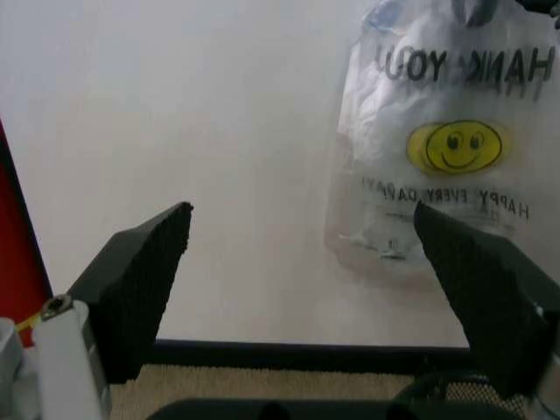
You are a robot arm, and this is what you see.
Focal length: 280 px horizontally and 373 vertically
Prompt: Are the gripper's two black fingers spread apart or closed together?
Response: Spread apart

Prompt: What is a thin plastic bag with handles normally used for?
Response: It is normally used for carrying shopping or takeaway items.

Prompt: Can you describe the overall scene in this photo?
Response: Two dark gripper fingers reach over a white surface with a black edge. A see-through plastic bag printed with a yellow smiley face and mirrored lettering lies on the right, and something red is at the left edge. Tan flooring that looks like carpet shows along the bottom.

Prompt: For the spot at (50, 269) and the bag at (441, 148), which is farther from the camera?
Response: The spot at (50, 269)

